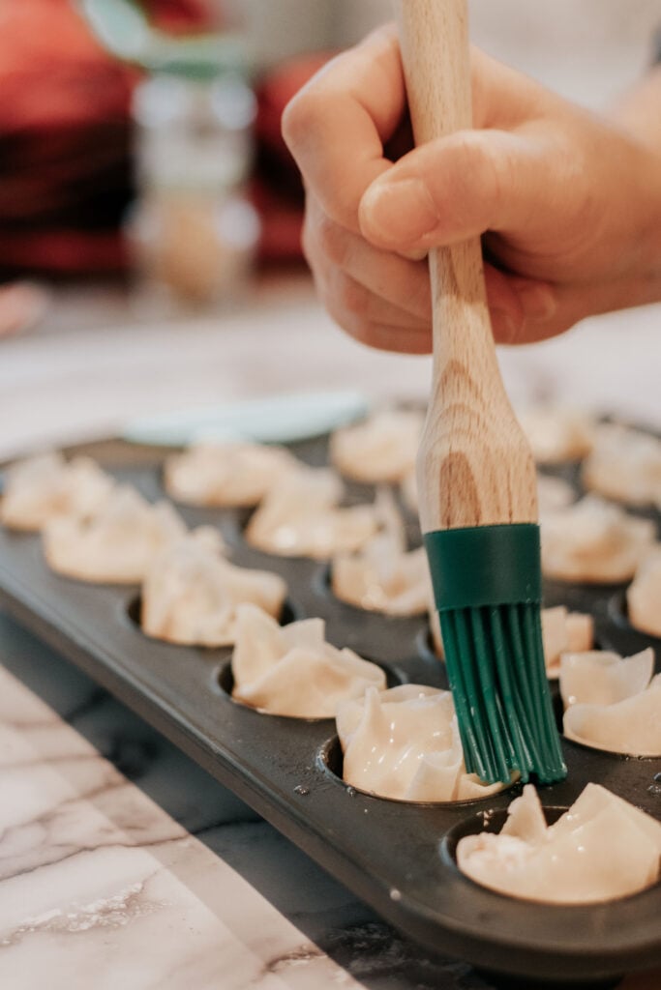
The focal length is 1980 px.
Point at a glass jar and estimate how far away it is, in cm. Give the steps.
Pixel: (195, 186)
Edges: (195, 304), (196, 67)
Size in pixels = √((196 - 195)² + (304 - 67)²) = 237 px
Actual size ≈ 14.2 cm
Distance from the camera = focal length × actual size / size in pixels = 1980 × 14.2 / 237 = 118.6 cm
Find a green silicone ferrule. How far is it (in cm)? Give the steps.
Pixel: (485, 566)
Edges: (430, 568), (540, 563)
Size in pixels = √((540 - 430)² + (568 - 563)²) = 110 px
Actual size ≈ 3.0 cm
Distance from the camera = focal length × actual size / size in pixels = 1980 × 3.0 / 110 = 54.0 cm
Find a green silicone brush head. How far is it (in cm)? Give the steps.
Pixel: (495, 650)
Edges: (476, 527), (522, 778)
Size in pixels = √((522 - 476)² + (778 - 527)²) = 255 px
Actual size ≈ 7.1 cm
Distance from the camera = focal length × actual size / size in pixels = 1980 × 7.1 / 255 = 55.1 cm
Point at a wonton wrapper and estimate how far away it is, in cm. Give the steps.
Pixel: (405, 745)
Edges: (338, 710), (493, 793)
Size in pixels = √((493 - 338)² + (793 - 710)²) = 176 px
Actual size ≈ 5.1 cm
Distance from the camera = focal length × actual size / size in pixels = 1980 × 5.1 / 176 = 57.4 cm
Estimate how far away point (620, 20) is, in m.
1.251
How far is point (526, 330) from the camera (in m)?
0.688
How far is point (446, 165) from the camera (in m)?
0.566
